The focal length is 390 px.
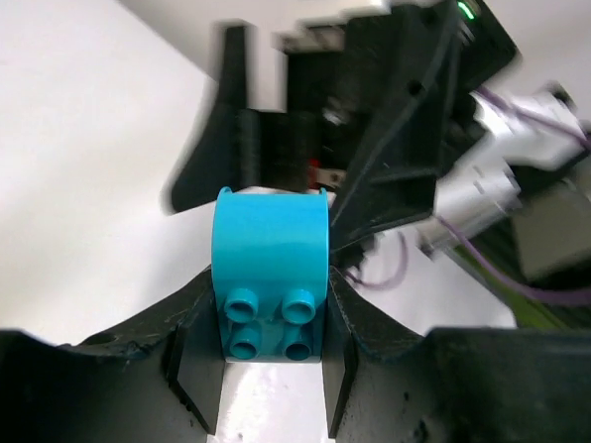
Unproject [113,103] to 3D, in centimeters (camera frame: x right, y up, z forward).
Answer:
(-27.2, 17.6, 57.6)

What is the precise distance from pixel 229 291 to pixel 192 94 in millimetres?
647

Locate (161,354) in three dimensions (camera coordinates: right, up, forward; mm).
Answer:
(-24, -24, 70)

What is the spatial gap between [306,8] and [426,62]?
571 mm

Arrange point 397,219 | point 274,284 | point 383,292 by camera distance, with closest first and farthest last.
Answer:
point 274,284 < point 397,219 < point 383,292

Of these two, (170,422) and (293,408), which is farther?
(293,408)

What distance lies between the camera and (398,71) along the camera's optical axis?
7.09 inches

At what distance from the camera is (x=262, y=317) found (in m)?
0.121

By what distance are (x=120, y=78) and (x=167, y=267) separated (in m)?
0.331

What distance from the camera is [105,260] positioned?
445 millimetres

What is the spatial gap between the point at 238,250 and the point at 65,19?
692mm

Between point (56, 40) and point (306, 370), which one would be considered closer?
point (306, 370)

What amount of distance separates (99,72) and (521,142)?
0.584 metres

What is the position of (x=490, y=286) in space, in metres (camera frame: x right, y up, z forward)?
(0.483, -0.162, 0.963)

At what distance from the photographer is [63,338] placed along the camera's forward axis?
37.9 cm

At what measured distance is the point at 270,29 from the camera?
0.704 m

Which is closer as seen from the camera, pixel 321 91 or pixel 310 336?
pixel 310 336

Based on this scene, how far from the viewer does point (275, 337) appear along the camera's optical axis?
0.410 ft

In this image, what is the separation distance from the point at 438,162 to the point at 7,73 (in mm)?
564

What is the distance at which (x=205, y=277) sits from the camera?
12.2cm

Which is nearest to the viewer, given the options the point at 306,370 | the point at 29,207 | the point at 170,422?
the point at 170,422

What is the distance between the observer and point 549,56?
1.944ft

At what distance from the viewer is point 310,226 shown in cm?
11.7
